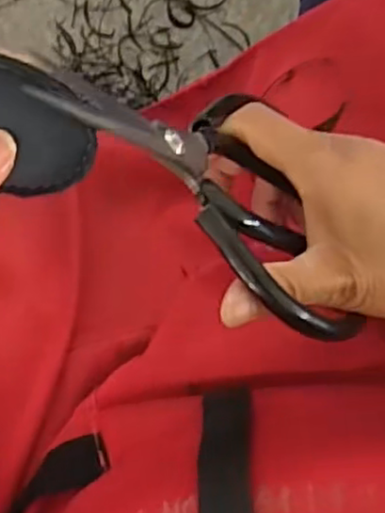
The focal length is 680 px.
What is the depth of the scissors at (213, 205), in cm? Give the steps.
Edges: (55, 71), (353, 337)
True size across the view ≈ 17.0 cm
Size in the image = √((353 - 55)² + (337 - 71)²) = 399 px
Depth = focal length × true size / size in the image = 680 × 17.0 / 399 = 29.0 cm
